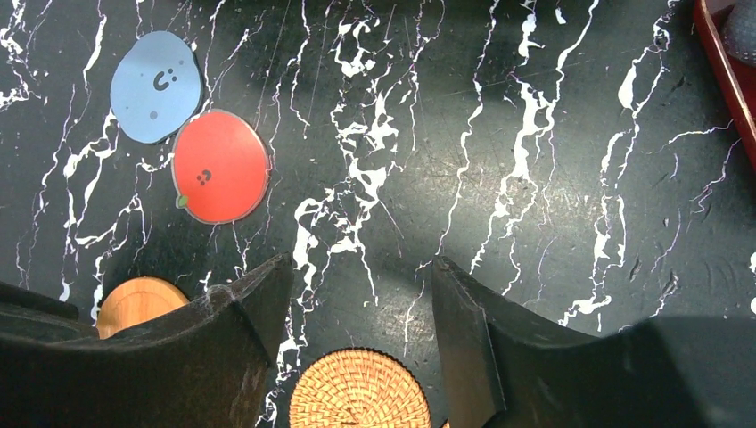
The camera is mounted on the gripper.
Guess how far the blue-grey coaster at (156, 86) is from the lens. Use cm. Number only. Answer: 30.9
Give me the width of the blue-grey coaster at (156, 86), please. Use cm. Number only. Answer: 8.5
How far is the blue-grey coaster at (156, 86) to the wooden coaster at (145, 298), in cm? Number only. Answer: 16.9
